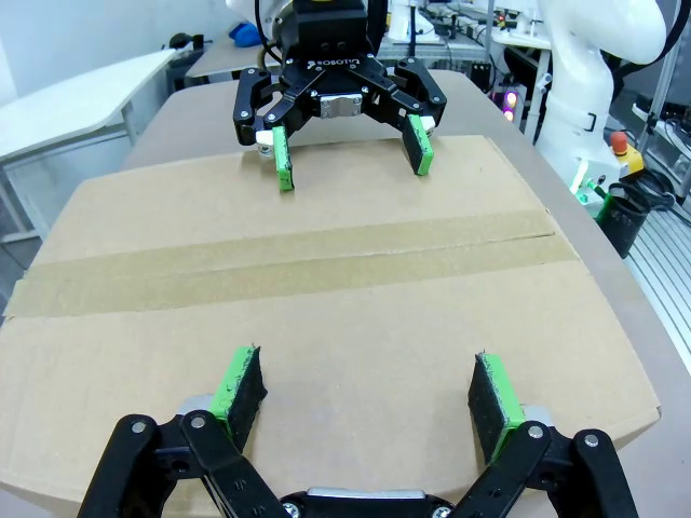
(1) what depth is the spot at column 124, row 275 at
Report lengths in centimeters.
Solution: 19.7 cm
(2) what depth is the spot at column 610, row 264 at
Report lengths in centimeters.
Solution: 33.6 cm
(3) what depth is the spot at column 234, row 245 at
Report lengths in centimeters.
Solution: 21.1 cm
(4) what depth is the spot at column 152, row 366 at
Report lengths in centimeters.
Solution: 15.7 cm
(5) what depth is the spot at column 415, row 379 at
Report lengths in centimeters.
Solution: 14.9 cm
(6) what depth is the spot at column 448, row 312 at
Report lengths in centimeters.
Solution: 17.4 cm
